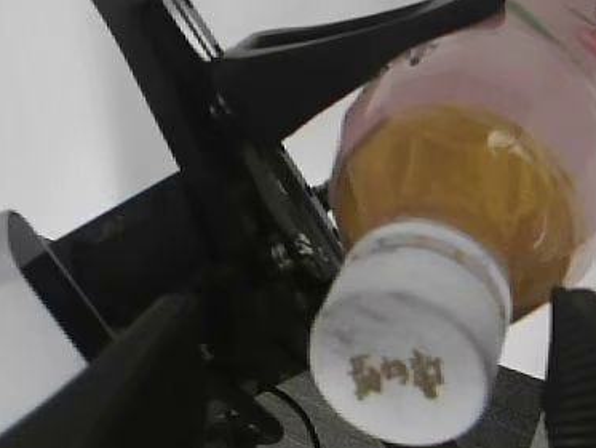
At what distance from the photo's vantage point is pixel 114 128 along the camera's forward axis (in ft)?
1.70

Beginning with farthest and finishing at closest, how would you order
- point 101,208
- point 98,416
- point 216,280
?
point 101,208, point 216,280, point 98,416

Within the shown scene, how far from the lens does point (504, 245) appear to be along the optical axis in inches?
5.26

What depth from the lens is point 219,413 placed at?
0.674ft

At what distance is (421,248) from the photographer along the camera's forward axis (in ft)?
0.40

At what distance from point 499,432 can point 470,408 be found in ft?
3.85

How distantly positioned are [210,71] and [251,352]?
0.238 feet

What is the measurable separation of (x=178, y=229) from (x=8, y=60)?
0.42 meters

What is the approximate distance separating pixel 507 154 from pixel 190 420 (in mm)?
68

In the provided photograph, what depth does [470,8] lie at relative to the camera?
0.18 metres

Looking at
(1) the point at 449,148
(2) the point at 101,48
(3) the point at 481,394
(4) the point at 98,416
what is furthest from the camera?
(2) the point at 101,48

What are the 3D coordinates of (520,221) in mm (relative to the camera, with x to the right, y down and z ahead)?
(39, 0, 135)

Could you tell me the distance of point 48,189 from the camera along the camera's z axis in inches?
23.77

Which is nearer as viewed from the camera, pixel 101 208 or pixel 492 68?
pixel 492 68

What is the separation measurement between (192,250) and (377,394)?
8.8 cm

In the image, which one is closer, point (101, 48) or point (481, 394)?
point (481, 394)

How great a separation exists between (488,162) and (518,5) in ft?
0.26

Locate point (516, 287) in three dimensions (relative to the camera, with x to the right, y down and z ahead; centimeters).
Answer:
(3.9, 1.1, 13.8)

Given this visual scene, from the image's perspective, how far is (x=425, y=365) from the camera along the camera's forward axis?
0.12 meters

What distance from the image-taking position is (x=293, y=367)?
0.21 m

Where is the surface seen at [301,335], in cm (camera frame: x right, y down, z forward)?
(0.1, 2.9, 21.0)

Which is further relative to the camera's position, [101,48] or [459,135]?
[101,48]

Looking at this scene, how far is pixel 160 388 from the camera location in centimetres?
10.1
